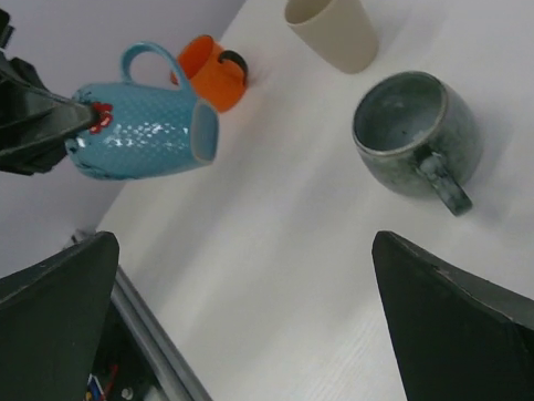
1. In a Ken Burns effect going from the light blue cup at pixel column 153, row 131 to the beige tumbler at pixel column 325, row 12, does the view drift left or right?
right
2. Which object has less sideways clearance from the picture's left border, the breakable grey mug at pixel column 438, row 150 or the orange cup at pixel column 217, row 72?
the orange cup
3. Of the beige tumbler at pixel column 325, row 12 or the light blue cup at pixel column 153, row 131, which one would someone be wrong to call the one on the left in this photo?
the beige tumbler
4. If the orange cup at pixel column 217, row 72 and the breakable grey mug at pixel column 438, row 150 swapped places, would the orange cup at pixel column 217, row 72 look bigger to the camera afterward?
yes
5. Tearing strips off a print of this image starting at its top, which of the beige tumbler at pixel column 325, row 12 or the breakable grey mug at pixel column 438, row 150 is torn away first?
the beige tumbler
